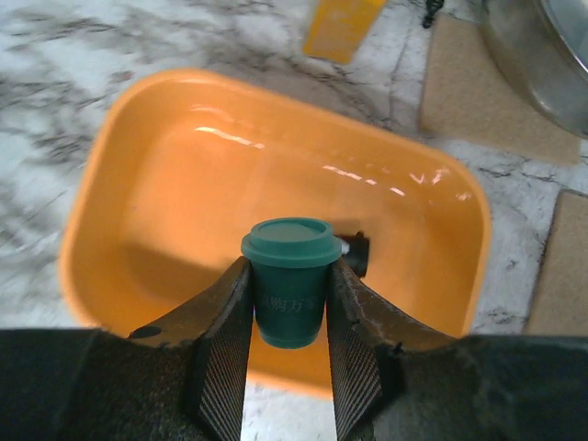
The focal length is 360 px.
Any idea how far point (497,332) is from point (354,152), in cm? 19.6 centimeters.
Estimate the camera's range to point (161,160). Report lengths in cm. 25.9 centimeters.
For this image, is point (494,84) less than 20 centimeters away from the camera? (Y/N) N.
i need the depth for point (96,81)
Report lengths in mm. 262 millimeters.
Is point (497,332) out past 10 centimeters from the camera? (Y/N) Y.
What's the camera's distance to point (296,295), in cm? 12.1 centimeters.
